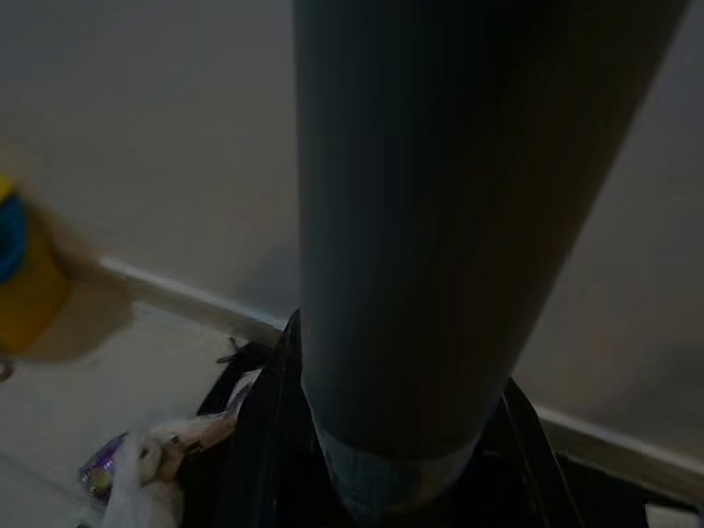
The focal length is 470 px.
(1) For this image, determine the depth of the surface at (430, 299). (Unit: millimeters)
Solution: Close to 53 mm.
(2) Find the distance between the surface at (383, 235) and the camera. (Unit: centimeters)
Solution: The surface at (383, 235) sits about 5.0 cm away.
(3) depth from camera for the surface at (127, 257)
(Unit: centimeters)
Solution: I'd estimate 80.4 cm.
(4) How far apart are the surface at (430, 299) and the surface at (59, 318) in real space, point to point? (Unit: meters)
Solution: approx 1.001 m
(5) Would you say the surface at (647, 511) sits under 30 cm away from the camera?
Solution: Nope.
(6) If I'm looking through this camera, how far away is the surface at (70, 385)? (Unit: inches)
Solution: Close to 31.0 in.
